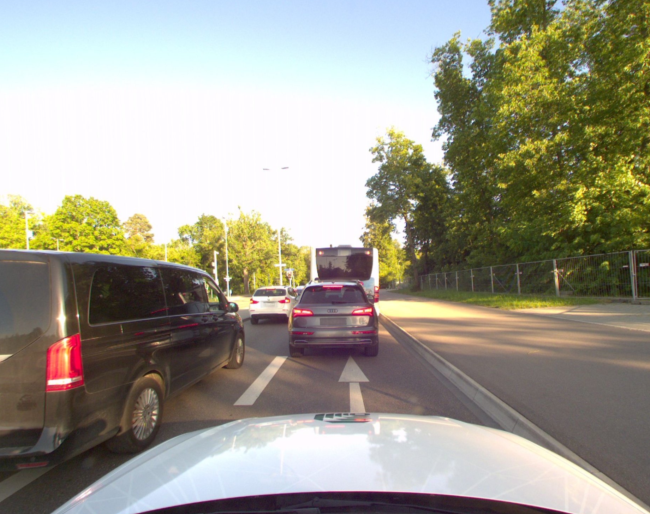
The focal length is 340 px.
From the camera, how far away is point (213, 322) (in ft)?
16.9

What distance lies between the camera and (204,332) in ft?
15.6

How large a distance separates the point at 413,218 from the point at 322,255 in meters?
28.8

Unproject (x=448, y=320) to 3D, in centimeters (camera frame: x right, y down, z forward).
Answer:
(410, 209, 1101)

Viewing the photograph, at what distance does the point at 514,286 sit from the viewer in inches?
850

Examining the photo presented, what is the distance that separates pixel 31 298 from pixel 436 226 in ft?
132

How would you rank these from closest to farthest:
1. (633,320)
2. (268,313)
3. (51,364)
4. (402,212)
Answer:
1. (51,364)
2. (633,320)
3. (268,313)
4. (402,212)

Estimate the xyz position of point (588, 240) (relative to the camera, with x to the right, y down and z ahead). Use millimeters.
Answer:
(13190, -804, 16656)

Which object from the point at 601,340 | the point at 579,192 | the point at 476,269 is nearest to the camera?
the point at 601,340

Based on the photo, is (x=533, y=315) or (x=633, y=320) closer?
(x=633, y=320)

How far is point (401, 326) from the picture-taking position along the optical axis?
10511 mm

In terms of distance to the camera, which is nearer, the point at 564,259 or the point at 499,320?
the point at 499,320

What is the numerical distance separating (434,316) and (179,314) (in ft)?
34.6

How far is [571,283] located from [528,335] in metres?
11.2

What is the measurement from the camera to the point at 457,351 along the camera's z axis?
6.40m

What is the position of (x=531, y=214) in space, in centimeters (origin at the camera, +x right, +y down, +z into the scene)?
(1411, -284, 2299)

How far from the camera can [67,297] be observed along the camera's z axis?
2.50 m

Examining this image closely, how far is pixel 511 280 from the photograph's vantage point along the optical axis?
74.1 ft

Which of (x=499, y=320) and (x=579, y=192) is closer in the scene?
(x=499, y=320)

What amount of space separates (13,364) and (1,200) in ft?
311

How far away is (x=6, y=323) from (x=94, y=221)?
81.0m

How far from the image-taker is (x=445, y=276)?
33.0 m

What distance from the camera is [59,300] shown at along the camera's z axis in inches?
95.7
